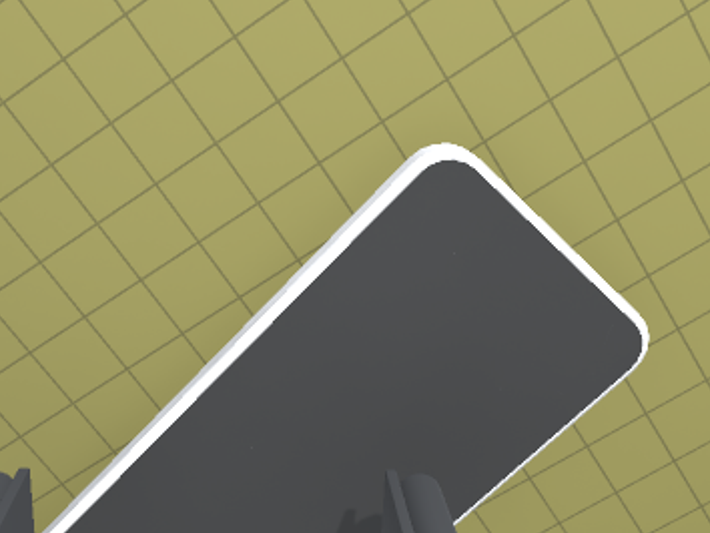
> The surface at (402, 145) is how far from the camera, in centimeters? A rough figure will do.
Depth: 17 centimeters.
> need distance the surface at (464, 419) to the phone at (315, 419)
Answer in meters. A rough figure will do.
About 0.03 meters apart.
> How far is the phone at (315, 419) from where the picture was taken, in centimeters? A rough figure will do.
18 centimeters or so.
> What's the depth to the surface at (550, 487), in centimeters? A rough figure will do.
Close to 20 centimeters.
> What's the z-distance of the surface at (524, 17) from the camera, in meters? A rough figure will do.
The camera is 0.16 meters from the surface at (524, 17).
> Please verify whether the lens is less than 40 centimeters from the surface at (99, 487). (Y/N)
Y
